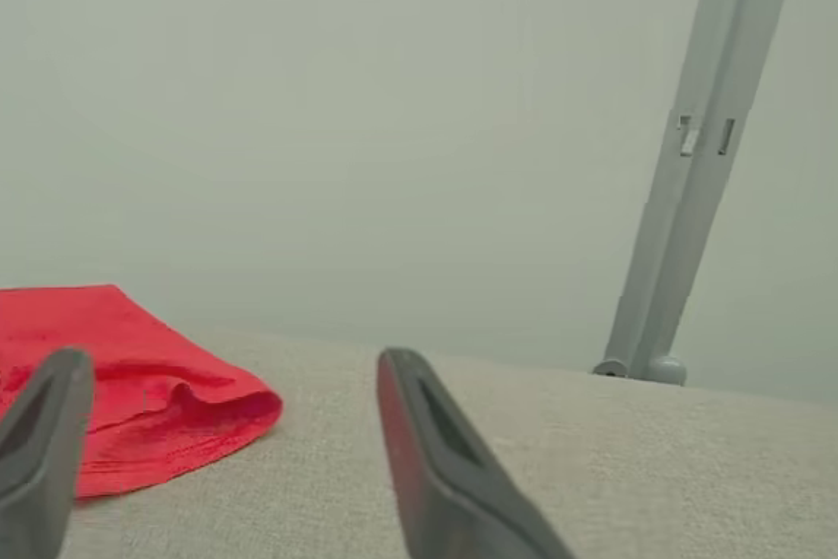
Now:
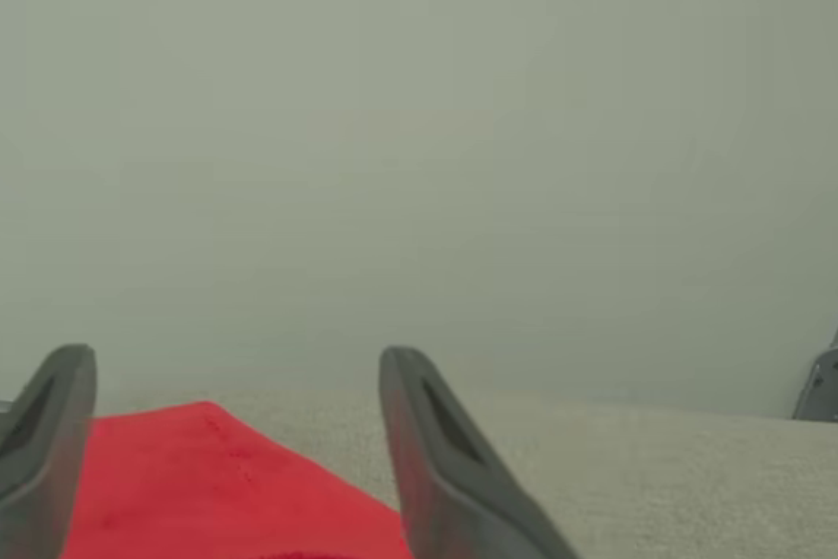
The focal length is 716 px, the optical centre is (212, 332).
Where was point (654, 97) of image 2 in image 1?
[466, 157]
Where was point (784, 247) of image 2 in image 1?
[563, 277]
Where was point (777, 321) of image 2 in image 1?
[563, 336]
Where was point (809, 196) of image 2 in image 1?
[577, 239]
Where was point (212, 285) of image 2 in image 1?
[139, 284]
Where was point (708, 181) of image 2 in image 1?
[506, 223]
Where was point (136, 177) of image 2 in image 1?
[85, 190]
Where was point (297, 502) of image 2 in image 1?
[158, 340]
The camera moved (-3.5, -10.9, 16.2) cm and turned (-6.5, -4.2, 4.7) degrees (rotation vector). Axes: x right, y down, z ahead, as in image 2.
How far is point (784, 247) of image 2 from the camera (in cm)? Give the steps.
Match in image 1: (563, 277)
Lens distortion: too large to triangulate
Estimated depth: about 55.9 cm
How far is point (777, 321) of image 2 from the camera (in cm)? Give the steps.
Match in image 1: (563, 336)
Lens distortion: too large to triangulate
Estimated depth: about 59.3 cm
